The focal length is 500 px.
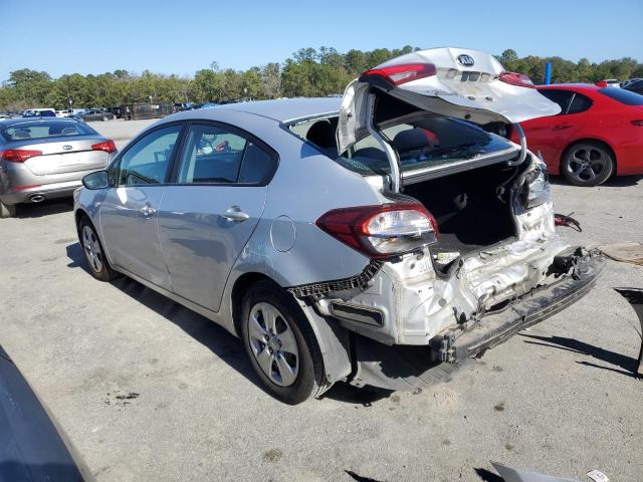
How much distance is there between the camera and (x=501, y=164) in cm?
342

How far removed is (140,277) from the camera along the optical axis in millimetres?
4160

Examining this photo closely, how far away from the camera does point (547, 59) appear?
205 ft

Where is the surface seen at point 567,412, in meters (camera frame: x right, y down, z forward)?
(1.34, 0.93, 2.73)

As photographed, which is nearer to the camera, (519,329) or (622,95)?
(519,329)

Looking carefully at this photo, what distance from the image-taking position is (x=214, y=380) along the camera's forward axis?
3244mm

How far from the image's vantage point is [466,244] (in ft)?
11.5

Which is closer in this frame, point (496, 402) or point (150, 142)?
point (496, 402)

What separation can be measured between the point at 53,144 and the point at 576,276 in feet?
25.4

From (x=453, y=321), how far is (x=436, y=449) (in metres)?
0.68

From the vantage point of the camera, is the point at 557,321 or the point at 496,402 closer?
the point at 496,402

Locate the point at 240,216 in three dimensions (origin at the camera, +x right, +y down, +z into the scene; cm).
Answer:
(-45, -14, 281)

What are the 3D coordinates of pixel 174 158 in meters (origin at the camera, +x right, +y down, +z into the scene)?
(-1.04, -0.58, 3.53)

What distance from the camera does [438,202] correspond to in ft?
12.5

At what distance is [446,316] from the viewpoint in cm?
235

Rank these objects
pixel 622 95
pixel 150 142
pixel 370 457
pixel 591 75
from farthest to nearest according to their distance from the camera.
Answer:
pixel 591 75, pixel 622 95, pixel 150 142, pixel 370 457

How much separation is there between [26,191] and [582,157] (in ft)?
28.5

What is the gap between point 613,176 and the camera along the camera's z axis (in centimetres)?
799

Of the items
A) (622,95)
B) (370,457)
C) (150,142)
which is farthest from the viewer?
(622,95)

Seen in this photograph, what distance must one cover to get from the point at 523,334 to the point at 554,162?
5504 mm

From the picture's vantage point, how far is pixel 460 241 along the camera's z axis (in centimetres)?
355

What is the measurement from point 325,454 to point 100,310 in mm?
2767

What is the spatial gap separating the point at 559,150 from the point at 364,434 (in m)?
6.89
